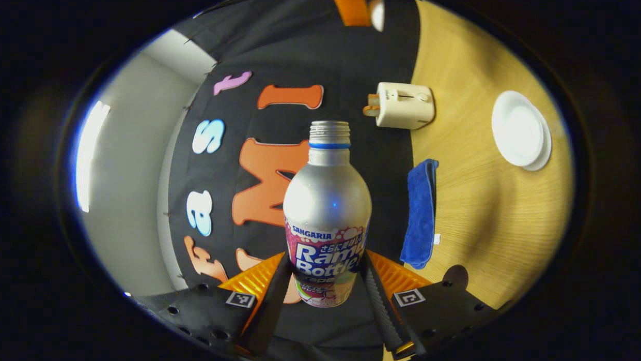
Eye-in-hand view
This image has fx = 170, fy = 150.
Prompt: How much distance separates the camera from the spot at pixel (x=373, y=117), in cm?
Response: 53.3cm.

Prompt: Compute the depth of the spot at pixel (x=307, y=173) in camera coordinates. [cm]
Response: 9.9cm.

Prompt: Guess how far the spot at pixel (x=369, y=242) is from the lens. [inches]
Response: 19.5in.

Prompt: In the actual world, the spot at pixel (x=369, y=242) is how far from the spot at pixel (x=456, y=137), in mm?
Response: 439mm.

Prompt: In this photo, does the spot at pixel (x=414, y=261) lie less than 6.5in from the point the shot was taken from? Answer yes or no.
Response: No.

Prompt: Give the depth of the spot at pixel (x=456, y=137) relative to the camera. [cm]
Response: 26.0cm.

